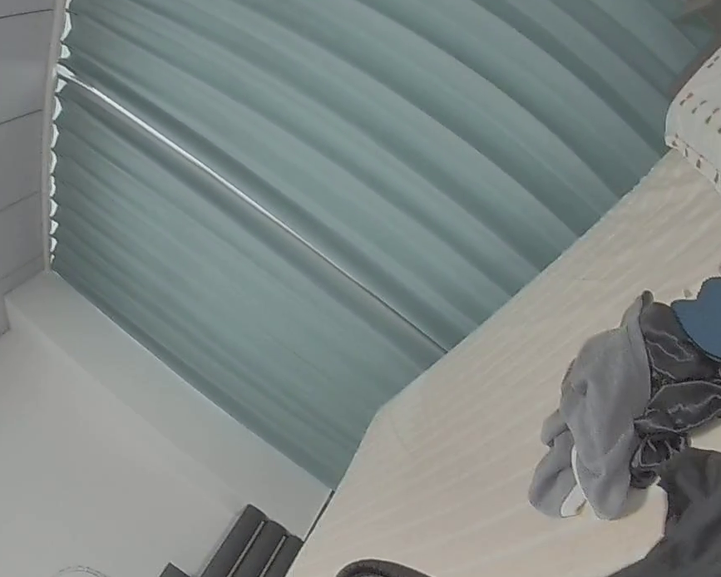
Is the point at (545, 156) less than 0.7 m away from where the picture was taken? No.
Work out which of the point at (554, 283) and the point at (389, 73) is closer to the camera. The point at (554, 283).
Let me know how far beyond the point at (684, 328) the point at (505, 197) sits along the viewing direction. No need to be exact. 1.1 m.
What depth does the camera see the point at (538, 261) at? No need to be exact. 1.6 m.
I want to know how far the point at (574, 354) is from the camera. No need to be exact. 0.8 m.
